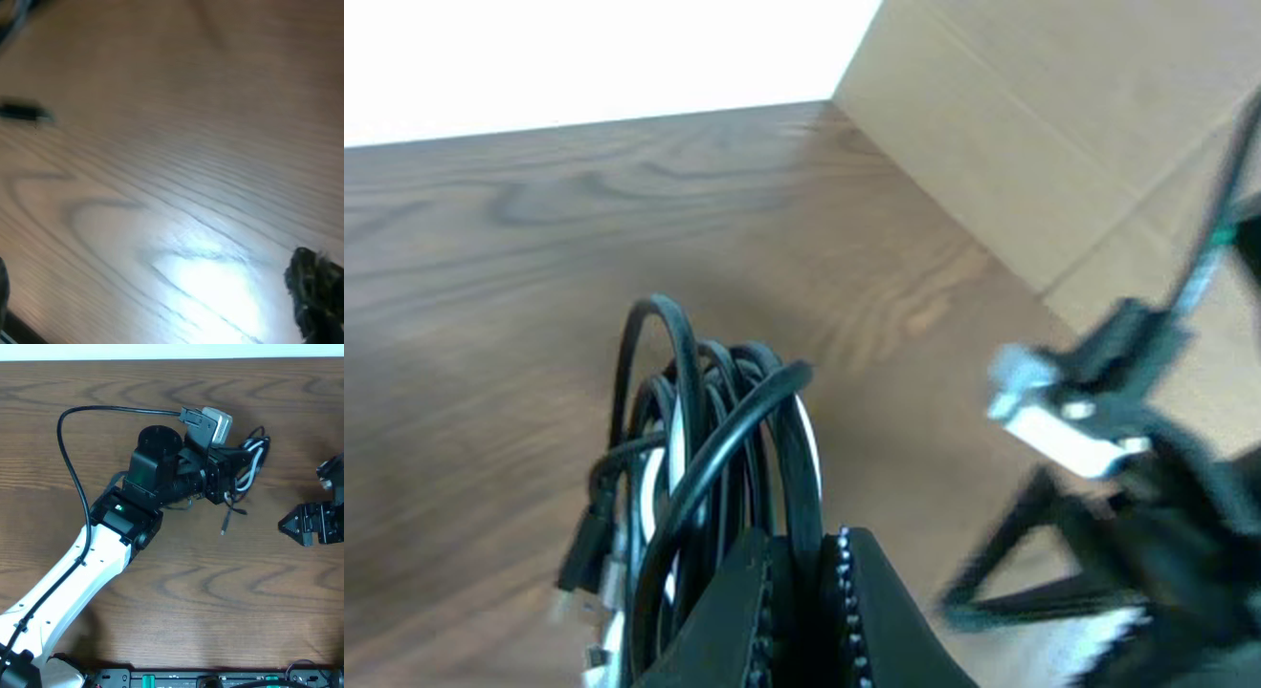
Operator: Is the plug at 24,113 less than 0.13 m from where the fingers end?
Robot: nope
